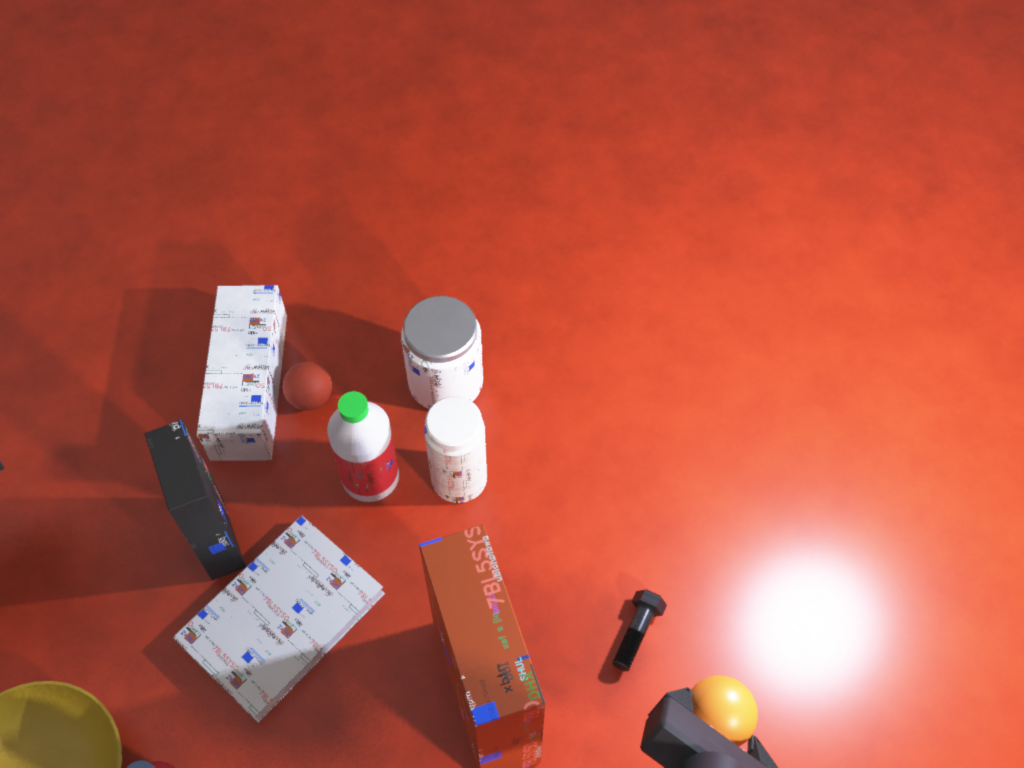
**Depth to the surface at (93, 739), please. [metres] Just the number.**
1.2

**i need the depth for the jar at pixel (442, 350)
[metres] Just the number.**
1.3

**Does the surface at (861, 486) appear closer to the camera than the ball at pixel (726, 707) in this picture? Reply YES or NO.**
NO

**I want to know how far the box at pixel (243, 374) is from the camera. [metres] Just the number.**
1.3

